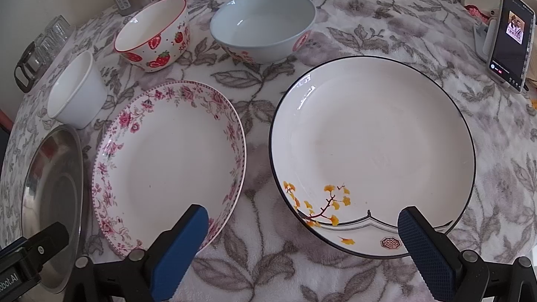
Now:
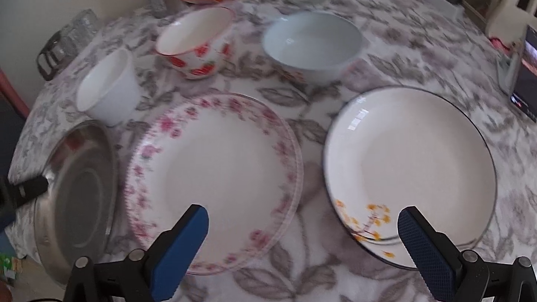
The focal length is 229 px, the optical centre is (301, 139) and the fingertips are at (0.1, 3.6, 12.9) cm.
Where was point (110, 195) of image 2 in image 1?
[80, 196]
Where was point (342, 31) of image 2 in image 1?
[294, 4]
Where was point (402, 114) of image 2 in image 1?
[360, 86]
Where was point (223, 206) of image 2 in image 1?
[179, 196]
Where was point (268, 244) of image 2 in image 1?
[218, 233]
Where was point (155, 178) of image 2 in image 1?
[117, 174]
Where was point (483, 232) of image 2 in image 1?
[462, 211]
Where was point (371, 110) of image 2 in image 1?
[324, 84]
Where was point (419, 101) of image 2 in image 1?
[379, 70]
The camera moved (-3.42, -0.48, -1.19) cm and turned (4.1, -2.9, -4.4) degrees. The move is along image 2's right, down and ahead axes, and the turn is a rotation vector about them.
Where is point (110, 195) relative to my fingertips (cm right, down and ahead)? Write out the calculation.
Match in image 1: (80, 196)
Lens distortion: too large to triangulate
Estimated depth ~ 19.8 cm
Right of the camera ~ -23.1 cm
Down from the camera ~ 6.7 cm
From the fingertips = (right, down, depth) - fingertips = (-23.1, 6.7, 19.8) - (0.1, 3.6, 12.9) = (-23.2, 3.1, 6.9) cm
Would closing now pinch that exact spot? no
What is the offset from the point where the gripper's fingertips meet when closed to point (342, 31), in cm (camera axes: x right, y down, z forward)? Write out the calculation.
Match in image 1: (294, 4)
Lens distortion: too large to triangulate
Estimated depth ~ 25.6 cm
Right of the camera ~ 5.2 cm
Down from the camera ~ -13.4 cm
From the fingertips = (right, down, depth) - fingertips = (5.2, -13.4, 25.6) - (0.1, 3.6, 12.9) = (5.1, -17.0, 12.7) cm
Would closing now pinch that exact spot? no
